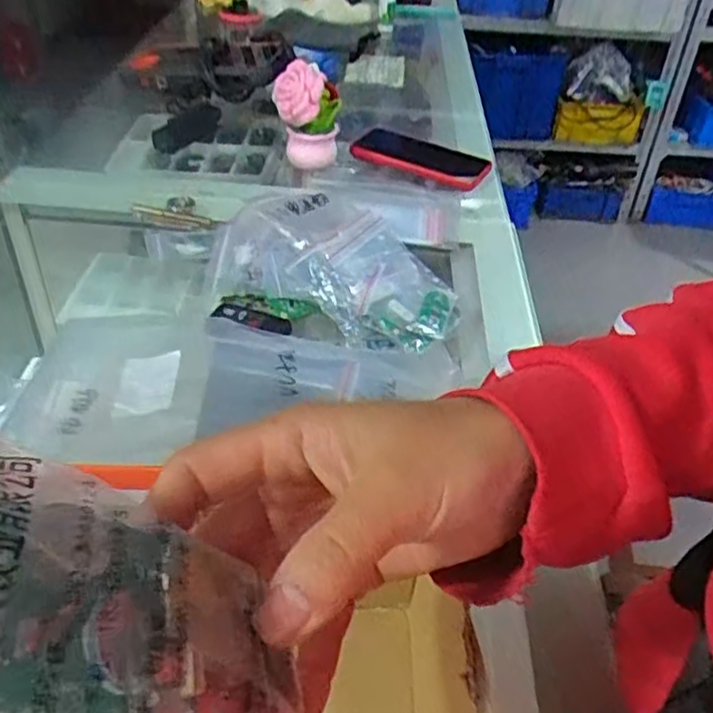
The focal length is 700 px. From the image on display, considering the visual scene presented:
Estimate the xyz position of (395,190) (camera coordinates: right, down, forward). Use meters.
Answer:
(0.041, -0.173, 0.728)

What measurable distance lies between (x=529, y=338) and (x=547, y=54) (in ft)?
5.514

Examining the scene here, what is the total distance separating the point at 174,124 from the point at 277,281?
31.8cm

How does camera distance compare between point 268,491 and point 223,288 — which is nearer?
point 268,491

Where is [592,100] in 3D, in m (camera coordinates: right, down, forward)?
(0.742, -0.805, 2.199)

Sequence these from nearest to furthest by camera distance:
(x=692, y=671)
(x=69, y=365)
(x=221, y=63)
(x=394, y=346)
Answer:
(x=692, y=671) < (x=69, y=365) < (x=394, y=346) < (x=221, y=63)

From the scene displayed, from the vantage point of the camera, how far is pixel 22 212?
67.6 centimetres

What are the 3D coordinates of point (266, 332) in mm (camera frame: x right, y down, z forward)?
(-66, -18, 514)

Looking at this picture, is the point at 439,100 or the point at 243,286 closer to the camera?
the point at 243,286

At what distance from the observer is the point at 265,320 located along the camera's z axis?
537 mm

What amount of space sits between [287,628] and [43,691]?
5.8 cm

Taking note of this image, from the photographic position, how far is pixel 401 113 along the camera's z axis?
4.613ft

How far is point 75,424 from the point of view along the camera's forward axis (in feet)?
1.421

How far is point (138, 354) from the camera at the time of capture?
0.467 metres

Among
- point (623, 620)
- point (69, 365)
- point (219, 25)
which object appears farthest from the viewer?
point (219, 25)

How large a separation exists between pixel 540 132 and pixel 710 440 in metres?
2.069

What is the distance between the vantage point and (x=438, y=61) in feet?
4.296

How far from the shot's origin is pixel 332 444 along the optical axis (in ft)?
0.673

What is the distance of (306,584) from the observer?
0.585ft

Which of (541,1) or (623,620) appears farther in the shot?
(541,1)

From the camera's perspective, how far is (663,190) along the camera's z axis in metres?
2.370

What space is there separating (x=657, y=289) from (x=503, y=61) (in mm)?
1015

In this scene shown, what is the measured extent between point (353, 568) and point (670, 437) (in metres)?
0.146
